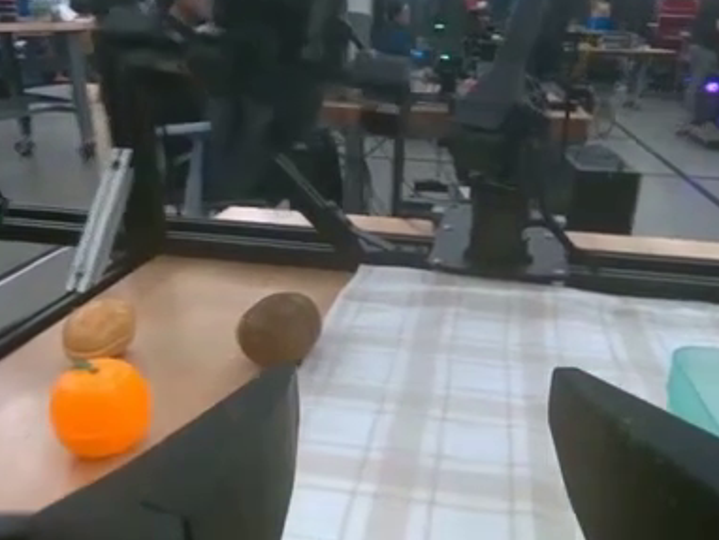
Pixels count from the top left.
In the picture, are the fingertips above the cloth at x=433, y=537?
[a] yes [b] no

[a]

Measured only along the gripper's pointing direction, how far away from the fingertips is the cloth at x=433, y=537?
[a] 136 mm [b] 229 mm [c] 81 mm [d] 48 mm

[a]

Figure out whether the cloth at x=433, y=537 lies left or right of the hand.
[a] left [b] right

[b]

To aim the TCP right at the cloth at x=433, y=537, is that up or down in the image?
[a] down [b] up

[a]

